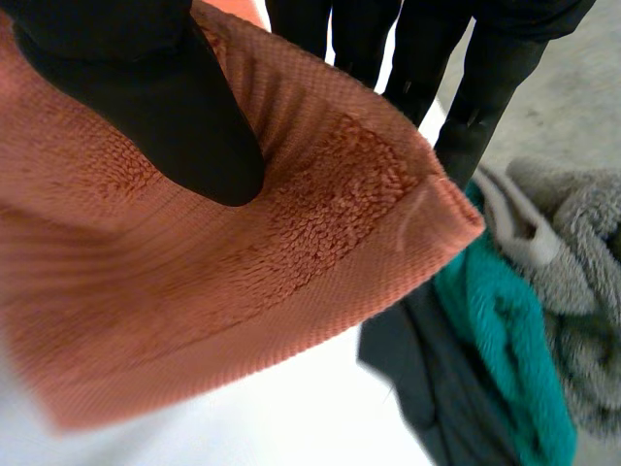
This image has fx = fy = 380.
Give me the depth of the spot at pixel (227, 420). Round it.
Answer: 8 inches
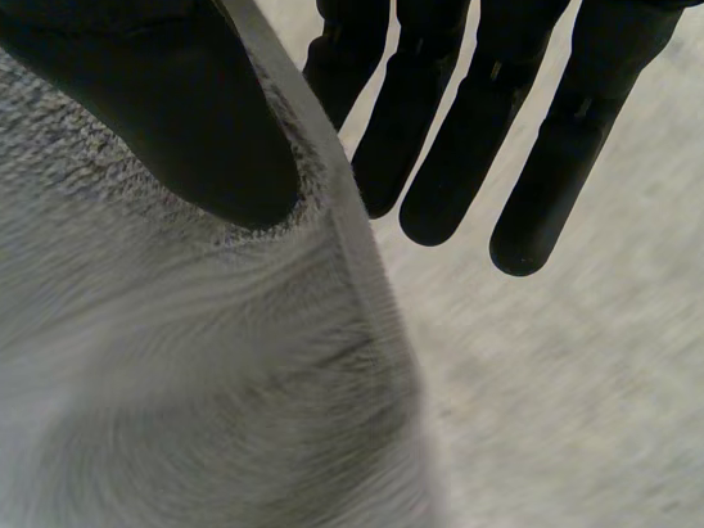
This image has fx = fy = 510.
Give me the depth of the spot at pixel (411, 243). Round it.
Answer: 24 inches
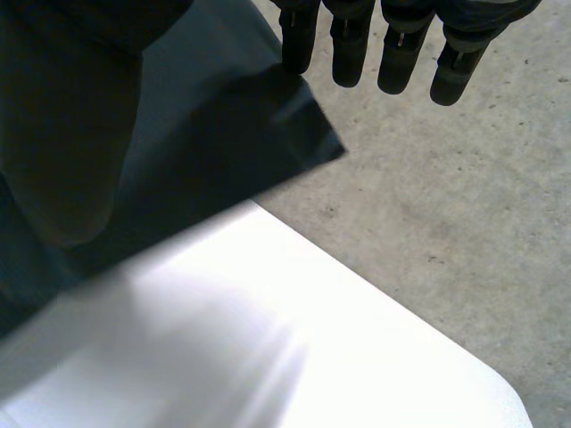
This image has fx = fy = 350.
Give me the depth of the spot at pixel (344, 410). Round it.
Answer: 14 inches
